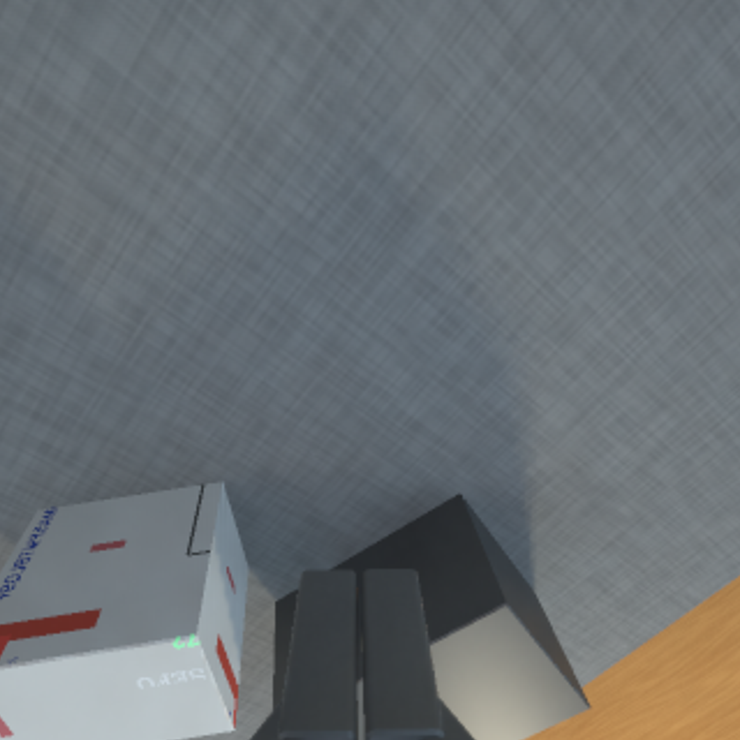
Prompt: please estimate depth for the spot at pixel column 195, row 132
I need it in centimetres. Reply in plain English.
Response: The camera is separated from the spot at pixel column 195, row 132 by 20.4 centimetres.

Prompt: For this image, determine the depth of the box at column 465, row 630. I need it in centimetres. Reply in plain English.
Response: The z-distance from the camera to the box at column 465, row 630 is 21.3 centimetres.

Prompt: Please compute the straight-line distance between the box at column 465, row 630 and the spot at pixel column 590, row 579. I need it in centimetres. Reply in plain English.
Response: Going straight from the box at column 465, row 630 to the spot at pixel column 590, row 579 covers 13.1 centimetres.

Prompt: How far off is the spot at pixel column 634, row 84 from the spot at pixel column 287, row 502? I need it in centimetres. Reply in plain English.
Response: The straight-line distance between the spot at pixel column 287, row 502 and the spot at pixel column 634, row 84 is 21.0 centimetres.

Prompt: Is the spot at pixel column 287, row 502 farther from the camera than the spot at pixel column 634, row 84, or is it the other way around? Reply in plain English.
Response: In terms of distance to the camera, between the spot at pixel column 287, row 502 and the spot at pixel column 634, row 84 the larger belongs to the spot at pixel column 287, row 502.

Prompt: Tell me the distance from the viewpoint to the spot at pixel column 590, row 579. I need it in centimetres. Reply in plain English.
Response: The spot at pixel column 590, row 579 has a depth from the camera of 31.1 centimetres.

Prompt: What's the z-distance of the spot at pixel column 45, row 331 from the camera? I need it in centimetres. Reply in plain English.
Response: The spot at pixel column 45, row 331 is at a depth of 22.2 centimetres.

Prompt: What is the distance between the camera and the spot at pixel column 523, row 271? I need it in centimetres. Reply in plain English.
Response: In this image, the depth of the spot at pixel column 523, row 271 is roughly 23.6 centimetres.

